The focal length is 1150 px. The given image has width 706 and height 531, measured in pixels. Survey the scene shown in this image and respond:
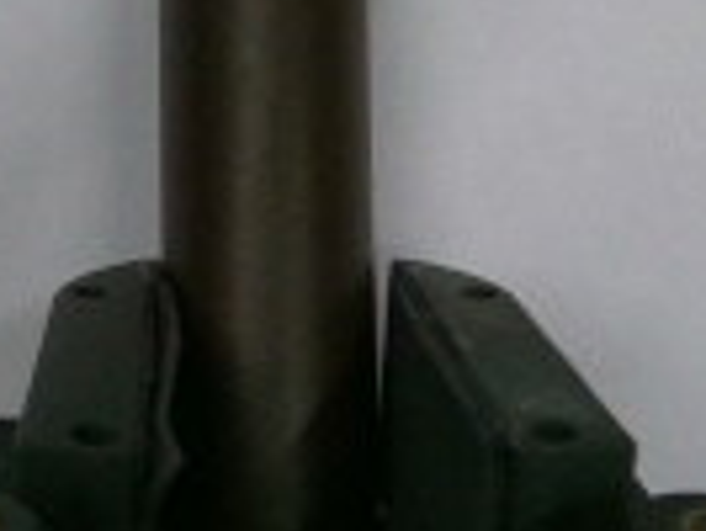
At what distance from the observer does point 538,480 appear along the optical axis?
0.073 metres

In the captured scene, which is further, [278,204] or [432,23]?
[432,23]

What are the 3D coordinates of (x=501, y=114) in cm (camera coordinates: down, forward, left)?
(-1.4, 11.4, -1.4)

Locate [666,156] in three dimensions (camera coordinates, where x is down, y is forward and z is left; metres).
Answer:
(-0.010, 0.115, -0.029)

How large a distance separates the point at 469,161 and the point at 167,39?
33mm

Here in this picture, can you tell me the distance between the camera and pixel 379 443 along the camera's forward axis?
0.095m

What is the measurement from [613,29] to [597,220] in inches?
0.72

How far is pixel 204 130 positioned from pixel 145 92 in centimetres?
2.2

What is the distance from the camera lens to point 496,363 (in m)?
0.082

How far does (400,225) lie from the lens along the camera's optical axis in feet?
0.367

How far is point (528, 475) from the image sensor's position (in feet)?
0.237

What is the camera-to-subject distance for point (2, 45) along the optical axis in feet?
0.364

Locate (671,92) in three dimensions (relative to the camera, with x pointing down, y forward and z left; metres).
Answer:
(-0.016, 0.115, -0.030)

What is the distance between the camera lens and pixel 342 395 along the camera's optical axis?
0.092m

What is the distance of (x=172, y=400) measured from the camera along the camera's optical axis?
3.59 inches

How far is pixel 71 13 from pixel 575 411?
65 mm

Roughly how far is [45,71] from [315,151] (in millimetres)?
35

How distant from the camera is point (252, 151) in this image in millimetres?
91
